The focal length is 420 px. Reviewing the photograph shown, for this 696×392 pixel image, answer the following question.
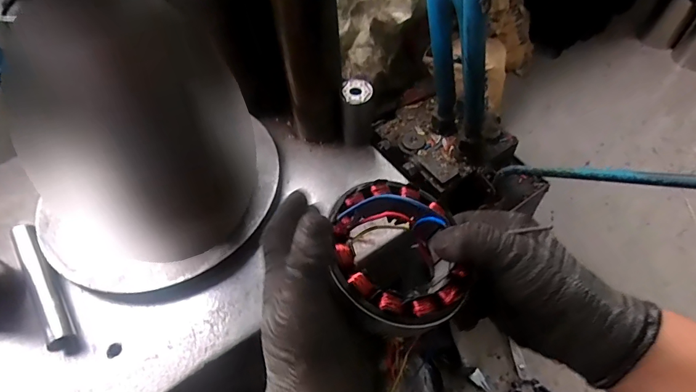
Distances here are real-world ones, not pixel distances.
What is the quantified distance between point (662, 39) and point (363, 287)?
1451 mm

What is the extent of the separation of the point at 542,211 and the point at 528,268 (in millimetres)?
769

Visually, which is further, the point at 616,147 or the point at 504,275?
the point at 616,147

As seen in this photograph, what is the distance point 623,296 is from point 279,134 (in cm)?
40.1

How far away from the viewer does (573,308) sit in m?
0.275

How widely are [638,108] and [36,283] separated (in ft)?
4.328

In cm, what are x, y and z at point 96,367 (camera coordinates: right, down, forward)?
(-23.2, 15.8, 39.1)

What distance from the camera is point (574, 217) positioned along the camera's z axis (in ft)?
3.352

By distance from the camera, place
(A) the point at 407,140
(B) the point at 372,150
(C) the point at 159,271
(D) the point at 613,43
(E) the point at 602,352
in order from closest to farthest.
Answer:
(E) the point at 602,352
(C) the point at 159,271
(B) the point at 372,150
(A) the point at 407,140
(D) the point at 613,43

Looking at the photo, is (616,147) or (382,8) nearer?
(382,8)

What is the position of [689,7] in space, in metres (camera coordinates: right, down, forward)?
(0.949, -0.524, 1.177)

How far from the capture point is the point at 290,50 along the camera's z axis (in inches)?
17.15

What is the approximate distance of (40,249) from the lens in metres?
0.440

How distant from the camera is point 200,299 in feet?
1.392

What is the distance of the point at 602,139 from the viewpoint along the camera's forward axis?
109.0 cm

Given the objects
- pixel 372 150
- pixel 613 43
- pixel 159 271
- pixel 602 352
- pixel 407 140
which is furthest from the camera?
pixel 613 43

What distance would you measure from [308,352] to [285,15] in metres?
0.312

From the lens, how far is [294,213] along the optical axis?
1.076ft

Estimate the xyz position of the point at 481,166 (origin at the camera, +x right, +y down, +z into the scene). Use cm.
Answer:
(19.6, -4.3, 62.0)

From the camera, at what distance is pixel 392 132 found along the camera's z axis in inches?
26.04

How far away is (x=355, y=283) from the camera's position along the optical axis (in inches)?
11.12

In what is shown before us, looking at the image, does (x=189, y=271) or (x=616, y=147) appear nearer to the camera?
(x=189, y=271)

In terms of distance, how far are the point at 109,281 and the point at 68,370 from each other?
0.085 meters
